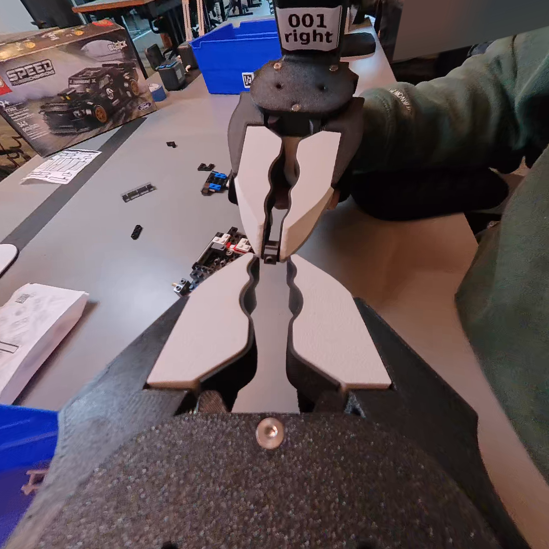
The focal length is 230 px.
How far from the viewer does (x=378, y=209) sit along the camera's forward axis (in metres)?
0.271

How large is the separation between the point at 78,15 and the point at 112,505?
4.490 metres

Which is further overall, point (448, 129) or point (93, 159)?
point (93, 159)

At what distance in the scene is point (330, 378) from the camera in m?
0.064

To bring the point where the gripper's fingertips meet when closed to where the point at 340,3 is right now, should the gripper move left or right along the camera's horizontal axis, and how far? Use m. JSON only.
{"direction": "right", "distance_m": 0.038}

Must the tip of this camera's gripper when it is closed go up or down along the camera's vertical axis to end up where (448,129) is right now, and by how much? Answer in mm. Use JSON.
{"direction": "up", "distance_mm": 146}

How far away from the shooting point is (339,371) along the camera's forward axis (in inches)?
2.59

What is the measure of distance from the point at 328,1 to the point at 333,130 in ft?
0.207

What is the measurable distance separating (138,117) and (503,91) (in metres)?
0.659

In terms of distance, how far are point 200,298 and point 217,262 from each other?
17.7 centimetres

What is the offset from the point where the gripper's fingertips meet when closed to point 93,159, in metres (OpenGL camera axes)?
(-0.348, 0.213, -0.302)

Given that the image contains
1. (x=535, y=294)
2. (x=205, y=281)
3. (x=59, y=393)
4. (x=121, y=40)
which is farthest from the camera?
(x=121, y=40)

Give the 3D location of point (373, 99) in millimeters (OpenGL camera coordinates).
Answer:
(99, 174, -230)

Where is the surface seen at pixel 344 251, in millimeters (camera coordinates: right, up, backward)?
(78, 25, -254)

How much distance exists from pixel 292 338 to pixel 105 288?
0.269 m

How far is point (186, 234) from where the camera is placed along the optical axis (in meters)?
0.298

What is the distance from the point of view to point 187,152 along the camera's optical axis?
0.423 m

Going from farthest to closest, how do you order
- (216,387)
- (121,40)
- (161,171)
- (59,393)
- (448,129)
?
(121,40) → (161,171) → (448,129) → (59,393) → (216,387)

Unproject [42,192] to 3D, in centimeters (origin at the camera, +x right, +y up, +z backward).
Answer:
(-39.8, 14.2, -39.6)

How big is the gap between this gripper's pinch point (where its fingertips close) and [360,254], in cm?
14.3

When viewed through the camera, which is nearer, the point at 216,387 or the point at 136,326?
the point at 216,387

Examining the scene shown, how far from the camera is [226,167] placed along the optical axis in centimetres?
38.0

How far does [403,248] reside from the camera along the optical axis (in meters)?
0.248

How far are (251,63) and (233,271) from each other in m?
0.636

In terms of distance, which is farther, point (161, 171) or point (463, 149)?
point (161, 171)

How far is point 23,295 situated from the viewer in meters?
0.253

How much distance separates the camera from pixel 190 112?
534 mm
